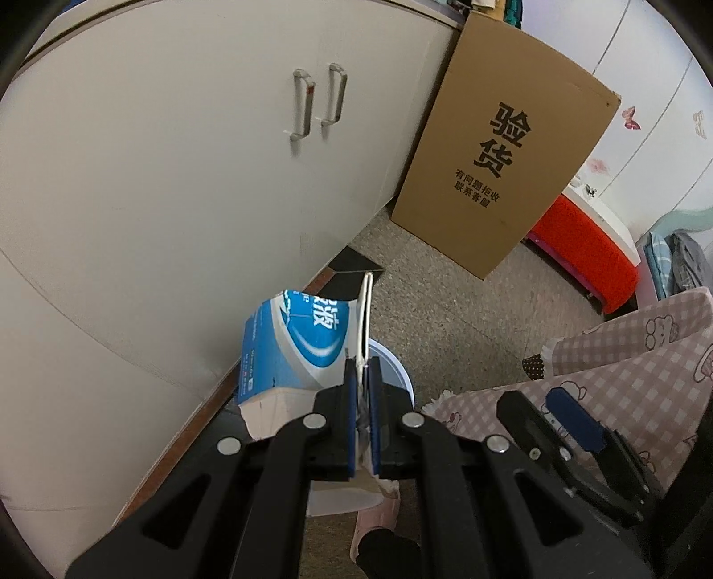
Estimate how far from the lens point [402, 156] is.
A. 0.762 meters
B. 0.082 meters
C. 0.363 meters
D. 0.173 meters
A.
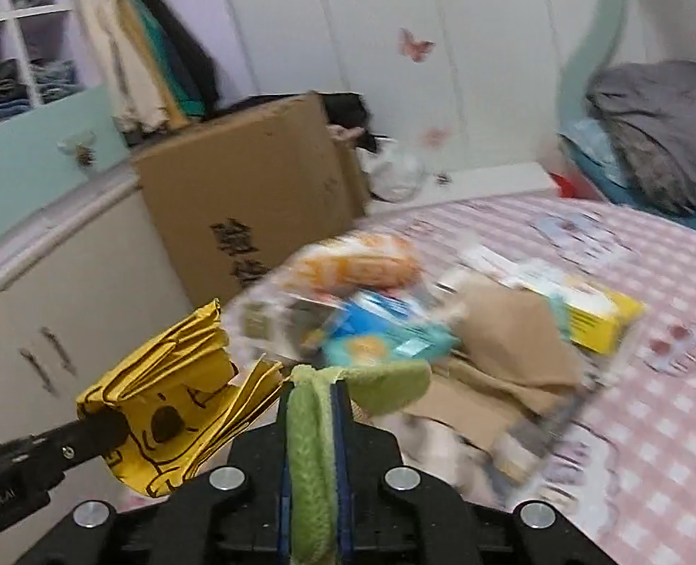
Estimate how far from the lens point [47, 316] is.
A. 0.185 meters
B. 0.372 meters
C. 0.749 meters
C.
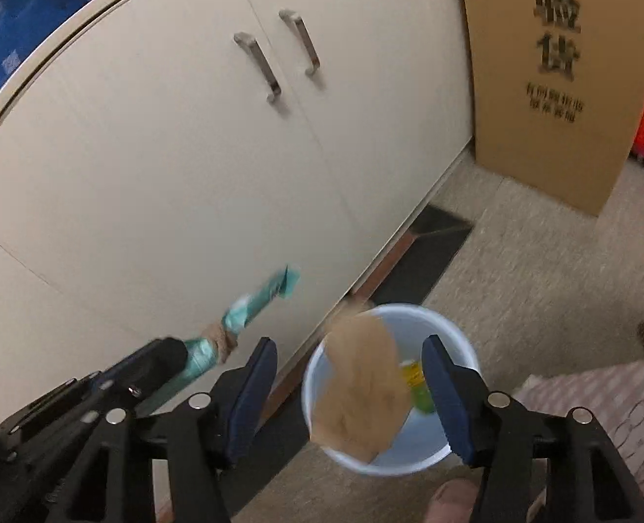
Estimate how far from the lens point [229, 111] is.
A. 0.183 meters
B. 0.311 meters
B.
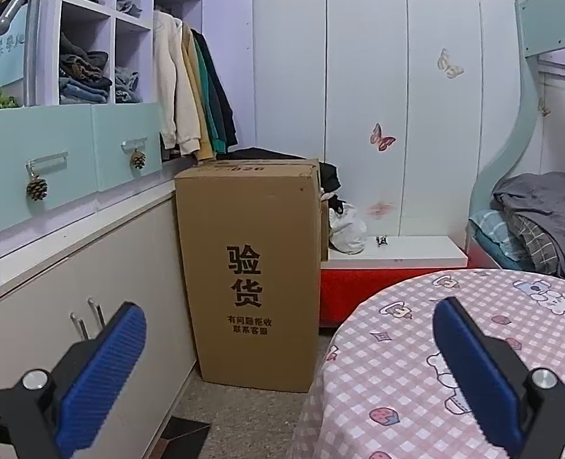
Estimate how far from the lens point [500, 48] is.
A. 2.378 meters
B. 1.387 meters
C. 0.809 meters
B.
